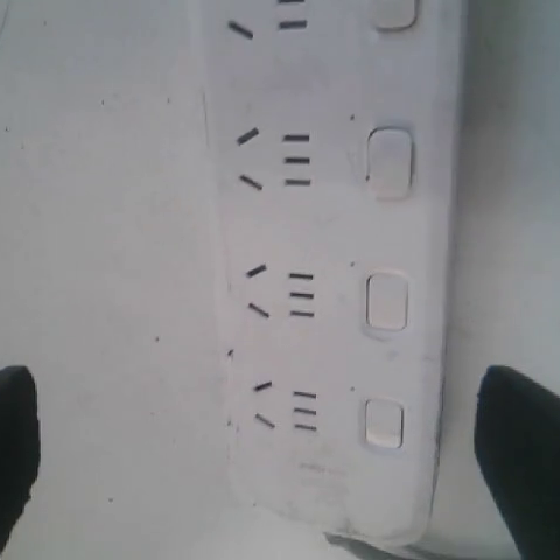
### Hey, is the switch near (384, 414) off to the left of your fingertips? Reply YES or NO.
NO

### which direction should the gripper slide sideways so it gets closer to the power strip?
right

### up or down in the image to move the gripper toward the switch?
down

### Is 6 centimetres of forward travel too little to carry the fingertips to the point where they line up with the power strip? Reply YES or NO.
NO

### In this image, which way should the gripper move vertically to get closer to the power strip? Answer up or down.
up

